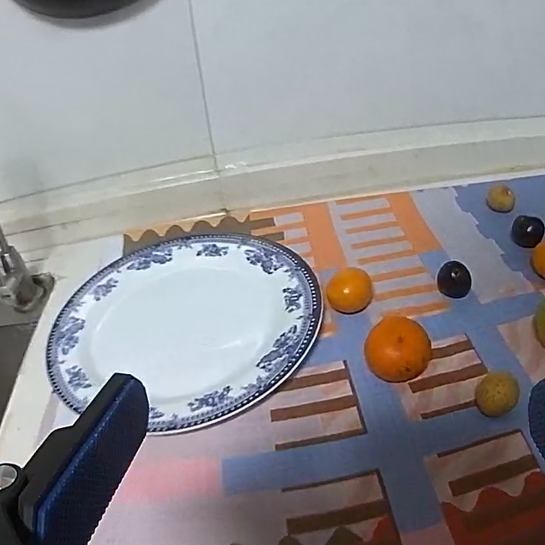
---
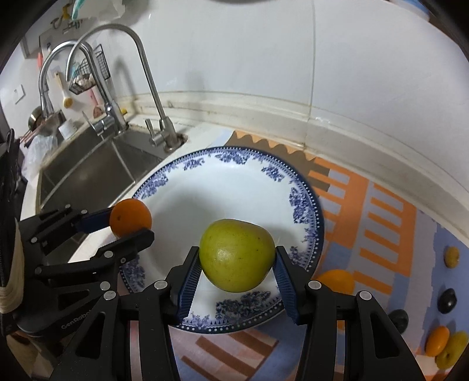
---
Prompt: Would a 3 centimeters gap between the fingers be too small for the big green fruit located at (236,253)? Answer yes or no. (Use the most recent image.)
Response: yes

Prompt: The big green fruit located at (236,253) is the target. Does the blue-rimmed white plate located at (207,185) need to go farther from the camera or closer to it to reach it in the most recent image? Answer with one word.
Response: closer

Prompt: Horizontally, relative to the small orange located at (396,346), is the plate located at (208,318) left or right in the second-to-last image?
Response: left

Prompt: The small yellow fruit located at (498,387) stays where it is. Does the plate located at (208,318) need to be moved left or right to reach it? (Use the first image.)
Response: right

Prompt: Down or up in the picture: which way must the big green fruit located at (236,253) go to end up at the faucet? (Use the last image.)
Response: up

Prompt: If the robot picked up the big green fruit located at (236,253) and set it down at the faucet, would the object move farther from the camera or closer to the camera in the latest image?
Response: farther

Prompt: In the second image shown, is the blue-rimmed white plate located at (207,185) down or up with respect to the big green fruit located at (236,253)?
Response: up

